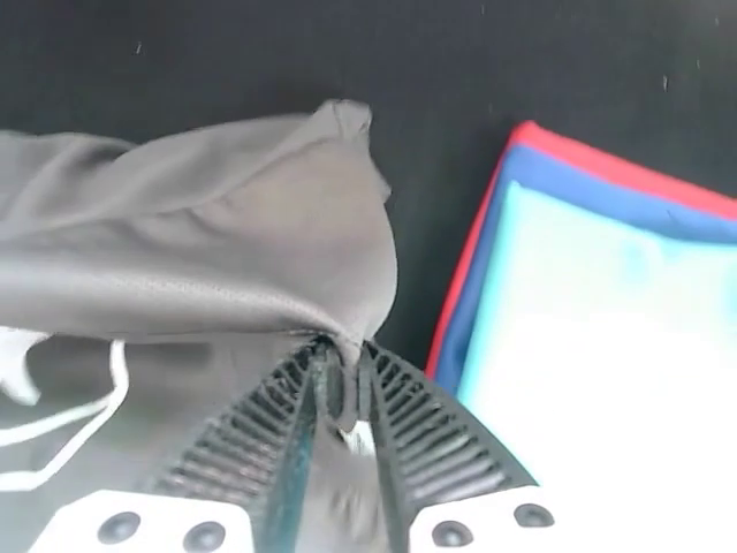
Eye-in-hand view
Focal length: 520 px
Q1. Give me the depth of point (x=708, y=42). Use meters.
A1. 0.248

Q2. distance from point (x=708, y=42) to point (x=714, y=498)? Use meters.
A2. 0.204

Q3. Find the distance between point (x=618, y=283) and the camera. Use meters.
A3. 0.193

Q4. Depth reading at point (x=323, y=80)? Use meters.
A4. 0.241

